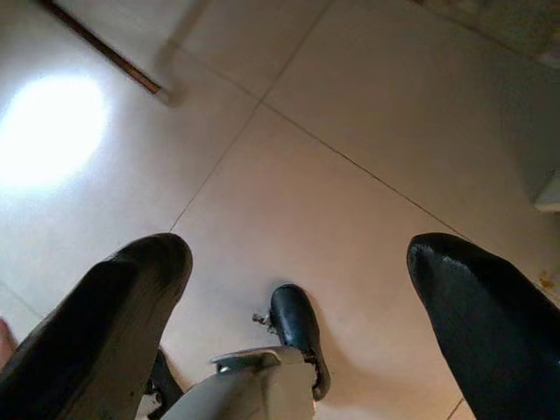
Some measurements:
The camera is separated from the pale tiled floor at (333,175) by 22.0 inches.
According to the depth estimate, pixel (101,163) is 24.6 inches from the camera.
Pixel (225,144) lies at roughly 23.3 inches from the camera.
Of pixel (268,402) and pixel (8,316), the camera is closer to pixel (268,402).
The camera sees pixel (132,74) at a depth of 22.4 inches.
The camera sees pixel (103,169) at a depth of 24.5 inches.
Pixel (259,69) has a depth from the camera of 23.4 inches.
